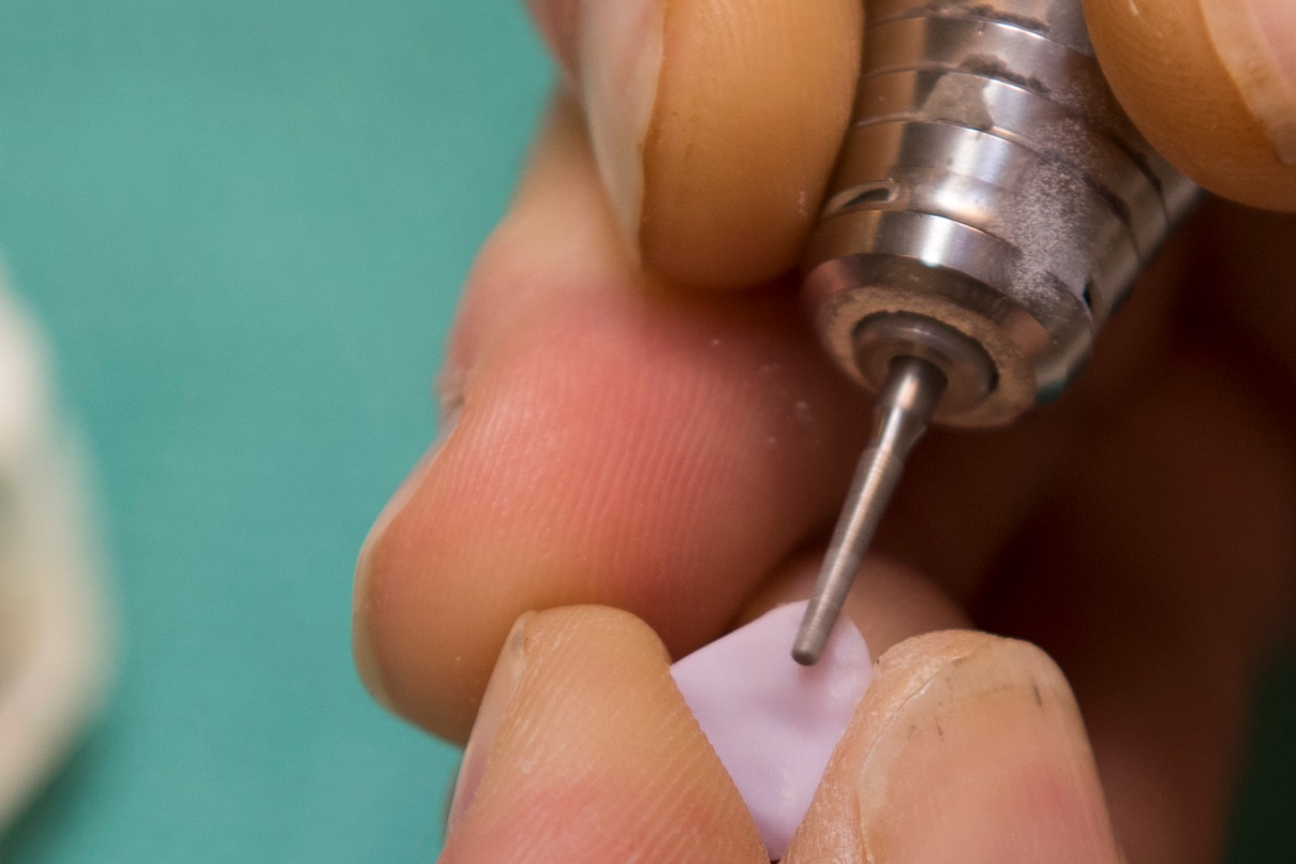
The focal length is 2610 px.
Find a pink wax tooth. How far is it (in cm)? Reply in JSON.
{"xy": [774, 713], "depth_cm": 11.7}
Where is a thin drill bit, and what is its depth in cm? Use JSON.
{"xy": [868, 496], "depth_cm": 11.6}
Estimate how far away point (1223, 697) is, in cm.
15.3
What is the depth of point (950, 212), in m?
0.110
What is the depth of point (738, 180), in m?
0.118
